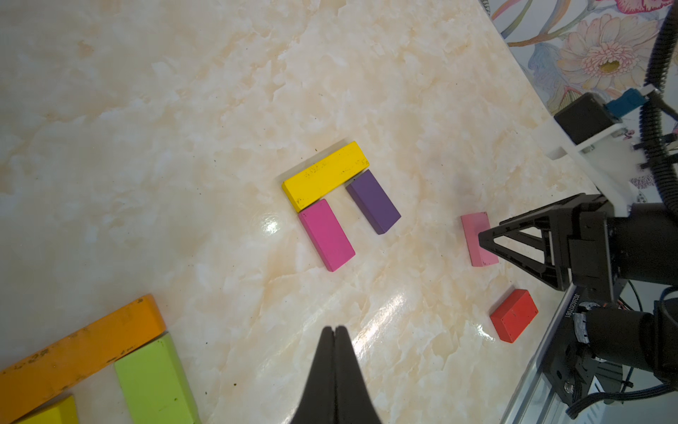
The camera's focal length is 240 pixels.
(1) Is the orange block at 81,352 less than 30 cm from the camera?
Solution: yep
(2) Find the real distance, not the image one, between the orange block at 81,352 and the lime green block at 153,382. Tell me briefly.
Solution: 4.7 cm or so.
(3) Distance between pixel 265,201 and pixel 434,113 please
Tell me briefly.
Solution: The distance is about 25.0 cm.
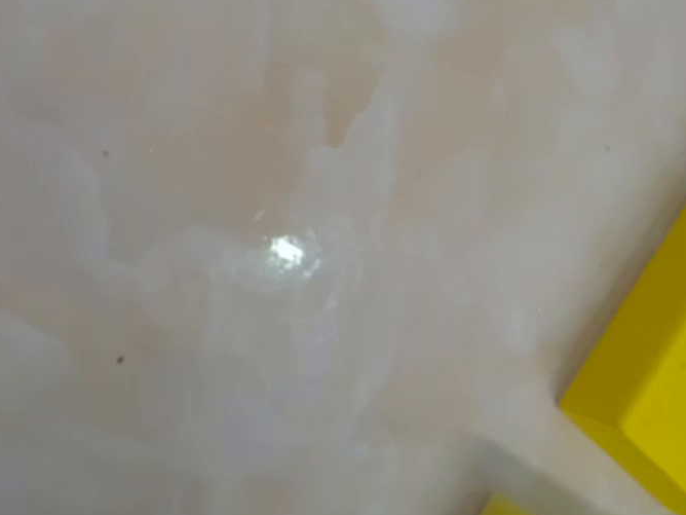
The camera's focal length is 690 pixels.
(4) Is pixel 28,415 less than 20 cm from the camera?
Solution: yep
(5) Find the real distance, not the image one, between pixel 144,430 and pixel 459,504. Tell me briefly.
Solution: 5.4 cm or so.
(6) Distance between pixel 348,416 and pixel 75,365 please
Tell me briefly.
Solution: The distance is about 4.3 cm.
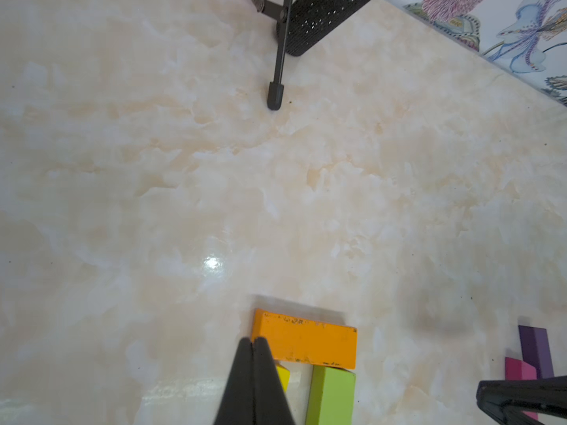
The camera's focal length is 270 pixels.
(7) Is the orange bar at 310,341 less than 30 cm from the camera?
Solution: yep
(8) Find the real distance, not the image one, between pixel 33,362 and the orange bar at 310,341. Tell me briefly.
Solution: 17.1 cm or so.
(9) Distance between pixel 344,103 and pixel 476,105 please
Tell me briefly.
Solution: The distance is about 26.3 cm.
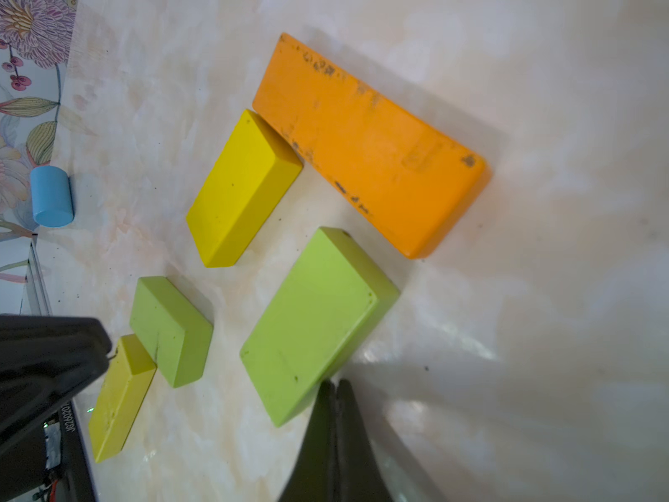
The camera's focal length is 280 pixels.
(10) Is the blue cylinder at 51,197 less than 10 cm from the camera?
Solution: nope
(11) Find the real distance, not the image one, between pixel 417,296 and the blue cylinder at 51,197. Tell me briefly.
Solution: 38.4 cm or so.
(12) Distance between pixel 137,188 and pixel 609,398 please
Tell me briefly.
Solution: The distance is about 26.4 cm.
